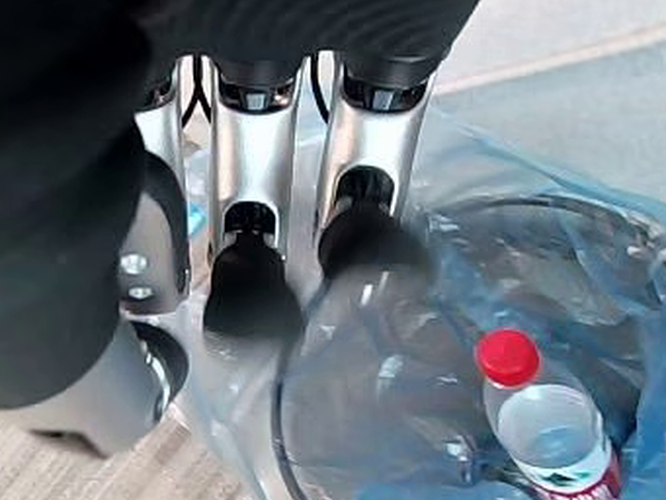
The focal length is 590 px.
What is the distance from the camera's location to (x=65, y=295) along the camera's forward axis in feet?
0.192

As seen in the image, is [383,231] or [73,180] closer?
[73,180]

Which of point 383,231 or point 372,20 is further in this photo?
point 383,231

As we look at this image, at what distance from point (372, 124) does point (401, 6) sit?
0.145 feet

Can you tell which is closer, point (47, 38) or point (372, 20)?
point (47, 38)

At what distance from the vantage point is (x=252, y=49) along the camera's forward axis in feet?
0.246

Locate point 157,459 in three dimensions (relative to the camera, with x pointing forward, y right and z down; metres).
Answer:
(0.716, -0.220, 0.266)

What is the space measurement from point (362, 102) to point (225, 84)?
0.085 ft

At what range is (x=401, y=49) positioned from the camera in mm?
85

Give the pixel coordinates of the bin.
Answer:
[305,452]

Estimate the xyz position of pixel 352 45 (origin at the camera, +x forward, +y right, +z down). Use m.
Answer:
(0.080, 0.002, -0.027)

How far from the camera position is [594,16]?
1.048ft

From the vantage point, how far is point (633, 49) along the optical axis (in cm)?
32.3

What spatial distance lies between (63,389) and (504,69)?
12.55 inches

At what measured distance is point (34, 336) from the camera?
0.192ft

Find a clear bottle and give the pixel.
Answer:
[549, 440]

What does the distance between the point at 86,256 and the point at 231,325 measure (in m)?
0.060

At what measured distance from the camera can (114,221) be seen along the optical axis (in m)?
0.061

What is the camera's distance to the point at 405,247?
13.2 cm
